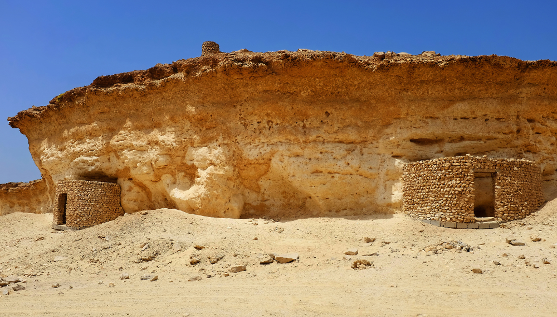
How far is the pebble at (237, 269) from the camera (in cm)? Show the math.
Endpoints: (229, 270), (246, 267)
Physical span ≈ 28.4 cm
Span in pixels = √((246 - 229)² + (270 - 267)²) = 17 px
Focal length ≈ 400 px
Depth = focal length · physical span / span in pixels = 400 · 28.4 / 17 = 668.2 cm
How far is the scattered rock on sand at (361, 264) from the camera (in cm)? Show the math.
Endpoints: (351, 263), (372, 264)
Physical span ≈ 33.2 cm
Span in pixels = √((372 - 351)² + (264 - 263)²) = 21 px
Depth = focal length · physical span / span in pixels = 400 · 33.2 / 21 = 632.4 cm
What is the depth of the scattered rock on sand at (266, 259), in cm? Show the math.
Endpoints: (259, 262), (274, 259)
Physical span ≈ 26.2 cm
Span in pixels = √((274 - 259)² + (262 - 259)²) = 15 px
Depth = focal length · physical span / span in pixels = 400 · 26.2 / 15 = 698.7 cm
